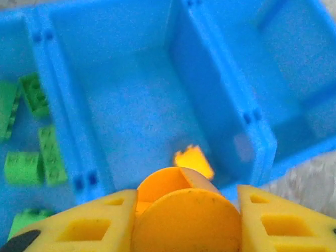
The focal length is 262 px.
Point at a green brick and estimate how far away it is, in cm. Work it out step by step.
Position in the image: (25, 168)
Edge pixels: (23, 151), (23, 185)
Size in the image = 185 - 151 = 34 px
True size ≈ 3.7 cm
Depth = focal length · true size / size in the image = 262 · 3.7 / 34 = 28.5 cm
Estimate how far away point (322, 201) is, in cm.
34.1
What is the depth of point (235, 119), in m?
0.248
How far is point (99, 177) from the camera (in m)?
0.207
